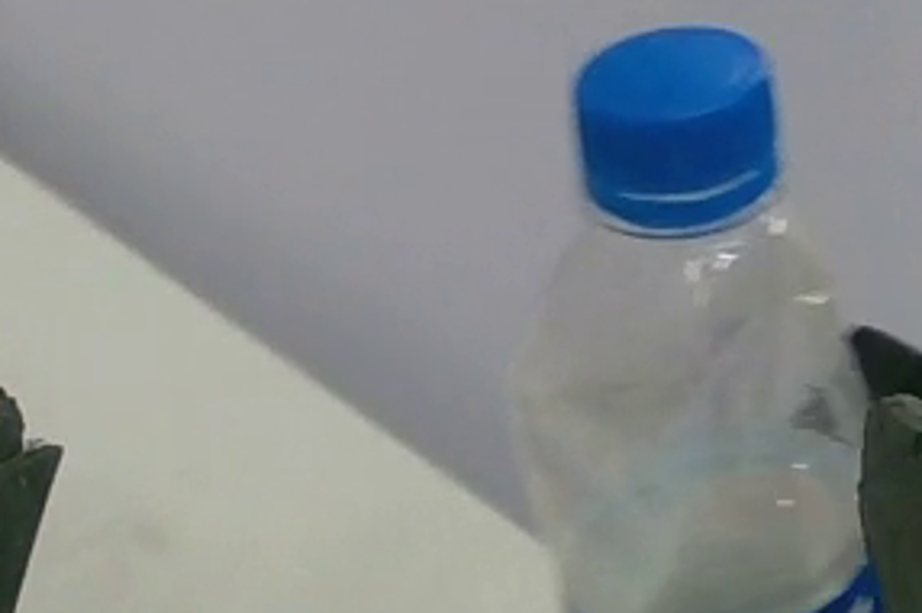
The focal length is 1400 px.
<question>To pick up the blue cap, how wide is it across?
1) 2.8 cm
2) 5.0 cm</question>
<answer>1</answer>
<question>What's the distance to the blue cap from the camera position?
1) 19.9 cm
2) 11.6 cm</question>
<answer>1</answer>
